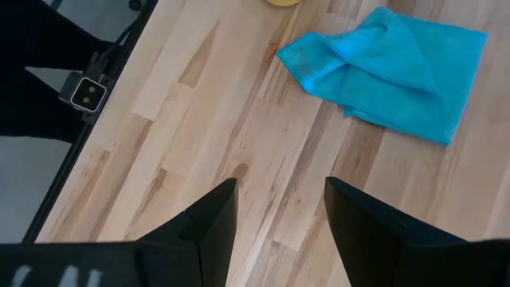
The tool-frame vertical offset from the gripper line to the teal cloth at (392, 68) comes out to 3 centimetres up.
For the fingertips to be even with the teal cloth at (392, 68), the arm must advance 23 centimetres.
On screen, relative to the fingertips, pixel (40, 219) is lower.
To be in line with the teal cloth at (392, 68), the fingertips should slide 15 centimetres right.
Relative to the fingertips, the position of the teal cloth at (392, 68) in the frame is higher.
